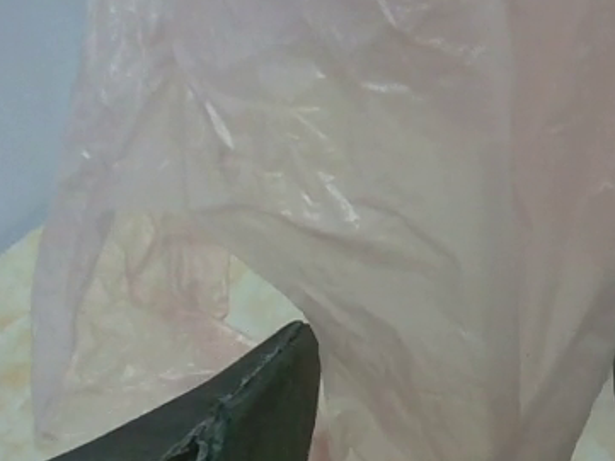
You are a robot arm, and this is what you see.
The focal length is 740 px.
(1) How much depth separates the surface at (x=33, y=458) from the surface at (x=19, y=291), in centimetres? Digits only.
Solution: 10.0
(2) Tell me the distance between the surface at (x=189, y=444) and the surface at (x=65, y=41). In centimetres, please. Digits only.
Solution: 55.6
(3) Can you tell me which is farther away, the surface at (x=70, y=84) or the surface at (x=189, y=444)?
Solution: surface at (x=70, y=84)
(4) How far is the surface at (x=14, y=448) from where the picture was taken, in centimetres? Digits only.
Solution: 52.0
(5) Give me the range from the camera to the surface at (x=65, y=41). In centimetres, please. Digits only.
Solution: 59.8
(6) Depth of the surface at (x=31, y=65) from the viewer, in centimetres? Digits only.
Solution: 59.3
